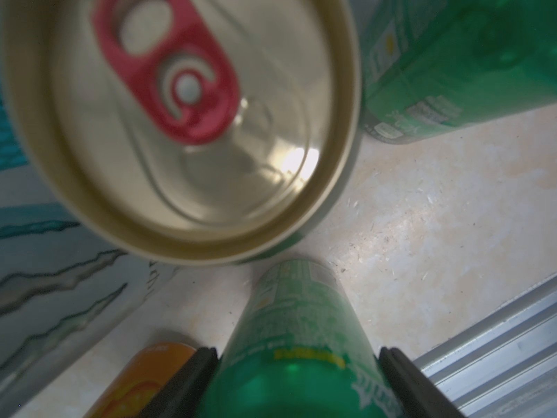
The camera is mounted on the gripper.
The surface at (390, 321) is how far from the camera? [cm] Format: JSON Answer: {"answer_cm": 16.2}
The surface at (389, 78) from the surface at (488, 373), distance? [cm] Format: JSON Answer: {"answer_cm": 21.9}
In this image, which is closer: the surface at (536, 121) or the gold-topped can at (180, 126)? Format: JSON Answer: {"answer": "gold-topped can at (180, 126)"}
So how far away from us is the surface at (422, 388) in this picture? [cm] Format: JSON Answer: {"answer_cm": 6.3}
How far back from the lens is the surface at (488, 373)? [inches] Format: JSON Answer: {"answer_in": 6.5}
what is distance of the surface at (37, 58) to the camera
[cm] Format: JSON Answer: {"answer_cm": 3.9}
